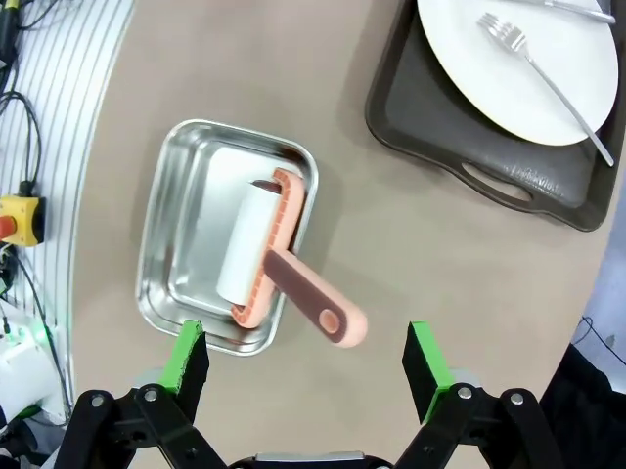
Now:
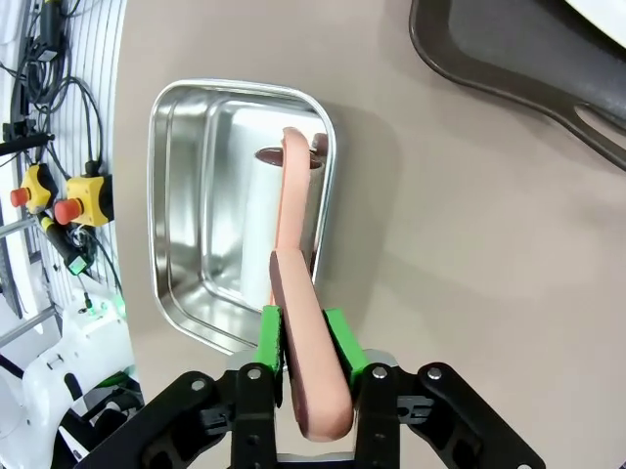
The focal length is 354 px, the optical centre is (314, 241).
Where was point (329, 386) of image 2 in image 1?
[352, 309]
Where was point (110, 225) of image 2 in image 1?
[36, 248]
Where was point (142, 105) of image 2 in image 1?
[126, 131]
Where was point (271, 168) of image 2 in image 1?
[268, 193]
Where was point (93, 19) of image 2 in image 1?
[49, 37]
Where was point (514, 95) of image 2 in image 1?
[425, 156]
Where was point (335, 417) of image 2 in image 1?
[361, 324]
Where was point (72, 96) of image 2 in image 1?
[12, 112]
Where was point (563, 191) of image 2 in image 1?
[452, 219]
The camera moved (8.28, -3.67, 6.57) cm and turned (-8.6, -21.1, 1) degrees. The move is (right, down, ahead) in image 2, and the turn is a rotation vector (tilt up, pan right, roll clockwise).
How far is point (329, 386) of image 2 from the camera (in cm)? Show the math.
Match in image 1: (352, 309)
Lens distortion: too large to triangulate
Estimated depth ≈ 10.4 cm
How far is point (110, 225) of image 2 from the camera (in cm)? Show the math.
Match in image 1: (36, 248)
Lens distortion: too large to triangulate
Estimated depth ≈ 56.4 cm
